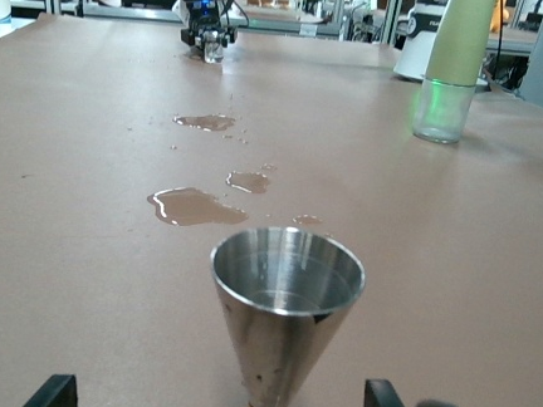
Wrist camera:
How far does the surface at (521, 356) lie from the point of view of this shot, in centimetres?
approx. 30.6 centimetres
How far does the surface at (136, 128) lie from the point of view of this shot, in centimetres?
approx. 62.9 centimetres
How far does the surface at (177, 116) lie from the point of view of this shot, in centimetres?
approx. 70.4 centimetres
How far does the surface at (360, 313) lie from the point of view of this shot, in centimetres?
approx. 32.8 centimetres
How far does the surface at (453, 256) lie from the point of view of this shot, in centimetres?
approx. 41.3 centimetres
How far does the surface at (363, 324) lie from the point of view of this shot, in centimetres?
approx. 31.7 centimetres
